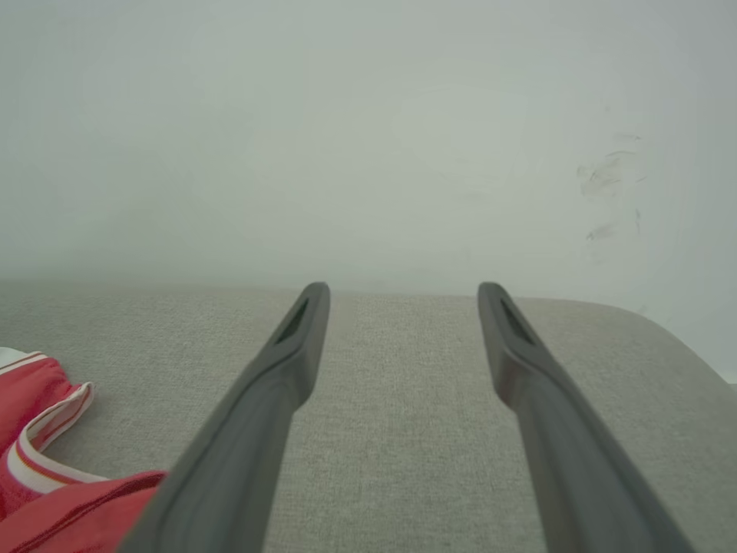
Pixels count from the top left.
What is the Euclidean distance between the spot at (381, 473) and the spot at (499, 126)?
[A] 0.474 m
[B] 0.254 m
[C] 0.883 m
A
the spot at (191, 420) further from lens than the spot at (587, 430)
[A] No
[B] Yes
B
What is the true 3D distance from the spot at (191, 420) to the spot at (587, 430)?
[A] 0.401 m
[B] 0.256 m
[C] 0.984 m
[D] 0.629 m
B
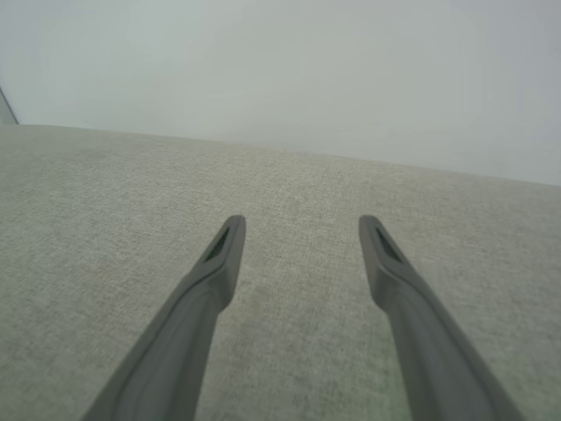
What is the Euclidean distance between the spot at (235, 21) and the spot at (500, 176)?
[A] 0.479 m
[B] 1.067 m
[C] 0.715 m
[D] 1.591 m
A
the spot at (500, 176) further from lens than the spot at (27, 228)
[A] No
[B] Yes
B
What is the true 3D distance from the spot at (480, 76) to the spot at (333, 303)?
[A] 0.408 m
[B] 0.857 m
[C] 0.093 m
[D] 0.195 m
A
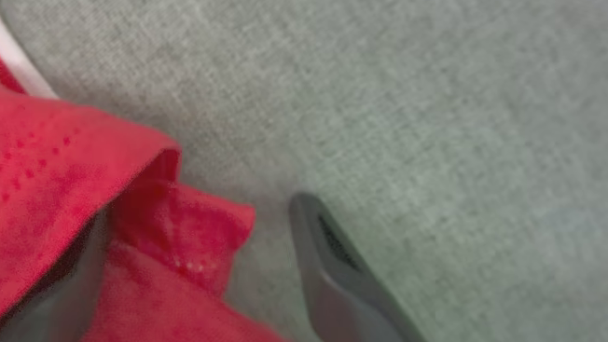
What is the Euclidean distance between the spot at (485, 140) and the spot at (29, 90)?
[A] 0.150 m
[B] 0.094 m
B
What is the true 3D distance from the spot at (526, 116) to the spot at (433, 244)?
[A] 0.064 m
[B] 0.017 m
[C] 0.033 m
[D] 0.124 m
C
